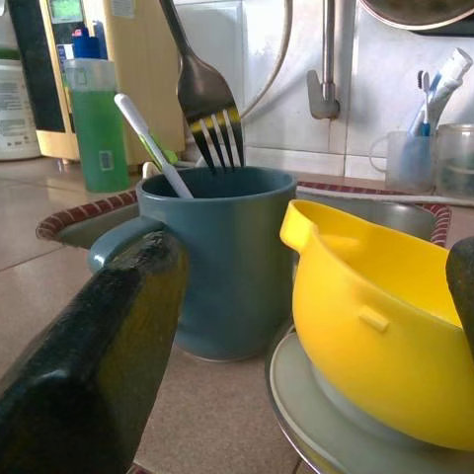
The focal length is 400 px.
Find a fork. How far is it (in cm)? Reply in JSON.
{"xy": [203, 93], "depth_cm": 22.1}
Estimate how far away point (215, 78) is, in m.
0.221
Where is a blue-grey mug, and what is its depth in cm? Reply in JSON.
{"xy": [236, 303], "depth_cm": 19.6}
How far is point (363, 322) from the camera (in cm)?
11.4
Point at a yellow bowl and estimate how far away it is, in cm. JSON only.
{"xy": [379, 326], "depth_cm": 11.0}
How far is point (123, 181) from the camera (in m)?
0.561
